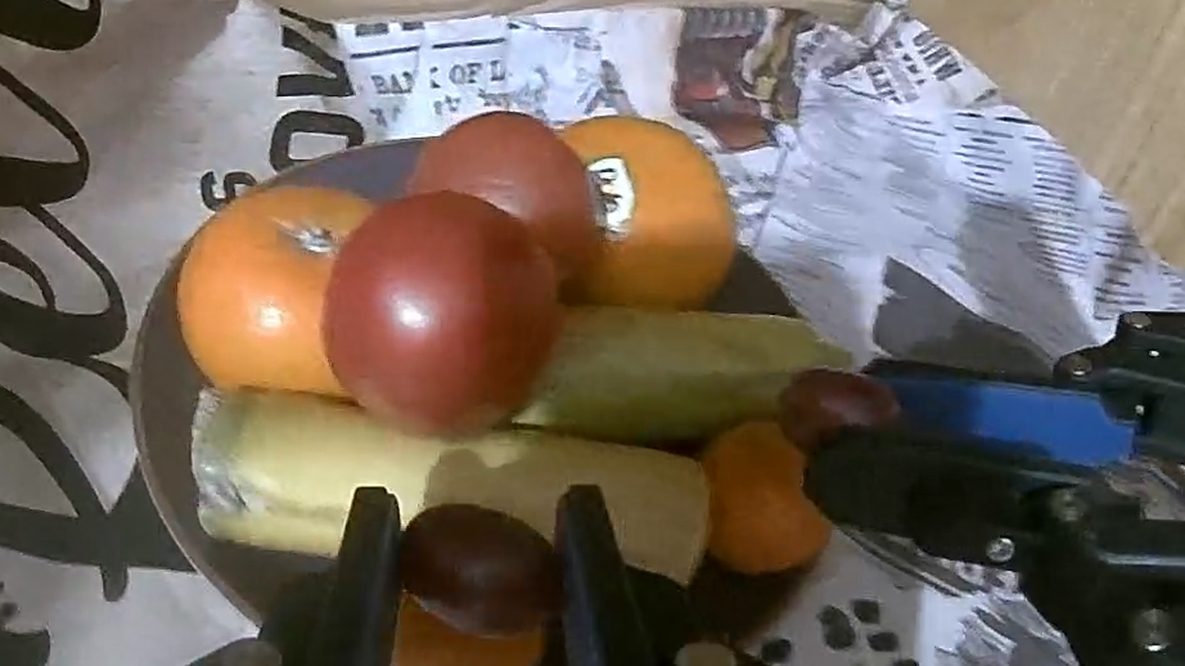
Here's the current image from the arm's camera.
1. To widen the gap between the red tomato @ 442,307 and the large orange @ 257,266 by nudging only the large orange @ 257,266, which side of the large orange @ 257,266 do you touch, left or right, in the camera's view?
Right
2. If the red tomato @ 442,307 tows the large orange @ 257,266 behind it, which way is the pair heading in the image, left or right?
Right
